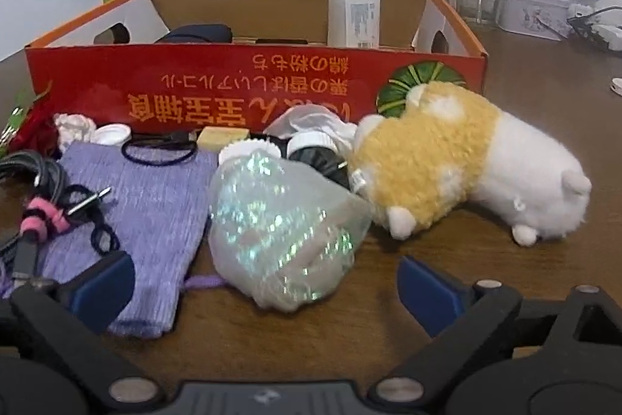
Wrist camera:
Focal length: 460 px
Q1. how wide would u say the iridescent plastic bag is
A1. About 64 mm.

Q2. Which is the more distant of the yellow-and-white plush toy and the red cardboard box?
A2. The red cardboard box.

Q3. which one is more distant the iridescent plastic bag or the purple knit pouch
A3. The purple knit pouch.

